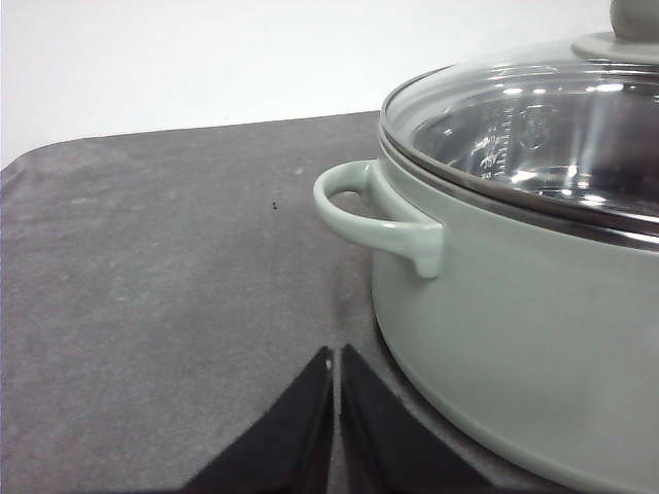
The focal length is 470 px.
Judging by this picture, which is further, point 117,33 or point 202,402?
point 117,33

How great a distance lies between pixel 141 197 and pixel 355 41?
0.38 m

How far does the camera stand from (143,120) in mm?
691

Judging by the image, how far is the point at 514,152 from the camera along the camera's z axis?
0.33 meters

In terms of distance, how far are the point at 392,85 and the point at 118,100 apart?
40.0 cm

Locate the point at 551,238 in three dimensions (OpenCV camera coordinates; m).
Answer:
(0.065, -0.002, 0.146)

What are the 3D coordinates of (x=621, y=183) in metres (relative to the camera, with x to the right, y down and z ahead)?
(0.197, -0.044, 0.333)

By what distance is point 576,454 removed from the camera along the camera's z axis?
0.591 feet

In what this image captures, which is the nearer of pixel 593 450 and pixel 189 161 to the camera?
pixel 593 450

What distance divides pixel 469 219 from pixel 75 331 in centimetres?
29.2

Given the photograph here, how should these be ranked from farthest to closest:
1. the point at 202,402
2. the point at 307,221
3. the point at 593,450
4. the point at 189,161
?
the point at 189,161 → the point at 307,221 → the point at 202,402 → the point at 593,450

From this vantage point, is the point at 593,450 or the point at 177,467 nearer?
the point at 593,450

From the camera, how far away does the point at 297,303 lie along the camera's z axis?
342 mm

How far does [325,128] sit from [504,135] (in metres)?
0.40

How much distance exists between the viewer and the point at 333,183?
220mm

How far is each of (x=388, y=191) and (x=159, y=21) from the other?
57.3 centimetres

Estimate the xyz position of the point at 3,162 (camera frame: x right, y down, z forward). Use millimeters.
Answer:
(-484, -120, 669)

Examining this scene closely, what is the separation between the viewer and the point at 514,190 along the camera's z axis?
0.15m

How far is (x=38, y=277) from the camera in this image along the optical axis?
0.39 m

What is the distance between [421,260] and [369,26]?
582 mm

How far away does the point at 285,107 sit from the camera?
2.330ft

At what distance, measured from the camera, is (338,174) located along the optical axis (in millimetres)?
224

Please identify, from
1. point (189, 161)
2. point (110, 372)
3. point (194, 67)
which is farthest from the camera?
point (194, 67)
